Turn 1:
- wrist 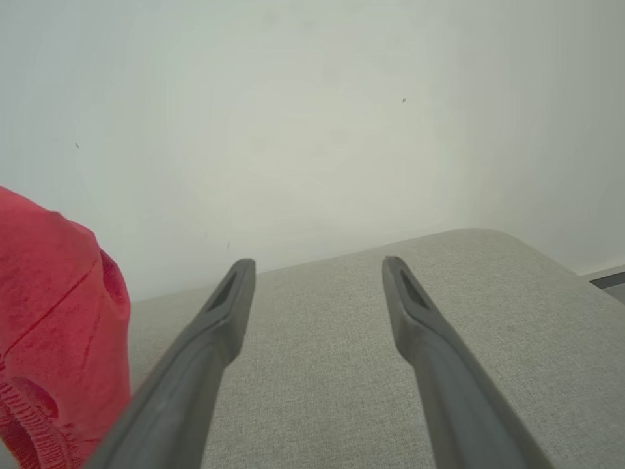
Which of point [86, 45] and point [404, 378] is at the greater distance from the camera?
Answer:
Point [86, 45].
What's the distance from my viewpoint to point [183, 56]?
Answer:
Around 534 millimeters.
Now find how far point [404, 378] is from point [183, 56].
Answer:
Around 566 millimeters.
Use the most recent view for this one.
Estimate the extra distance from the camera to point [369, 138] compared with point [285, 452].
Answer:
Around 360 millimeters.
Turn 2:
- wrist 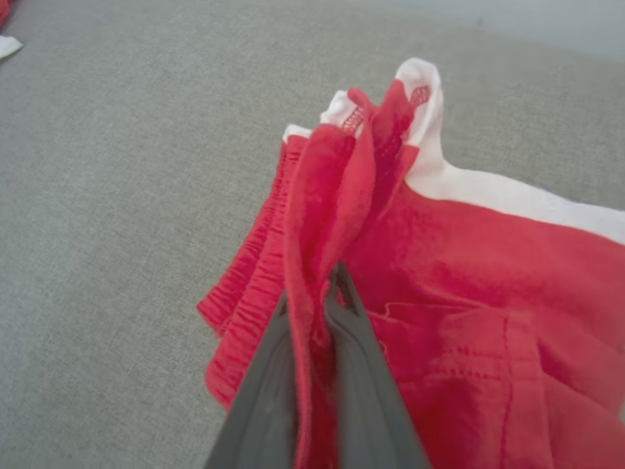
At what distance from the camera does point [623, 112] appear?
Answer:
Around 166 millimeters.
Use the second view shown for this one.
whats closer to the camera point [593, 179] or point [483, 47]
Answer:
Point [593, 179].
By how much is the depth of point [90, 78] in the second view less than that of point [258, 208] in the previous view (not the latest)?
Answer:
374 millimeters.
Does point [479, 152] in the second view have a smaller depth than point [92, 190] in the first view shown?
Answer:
Yes.
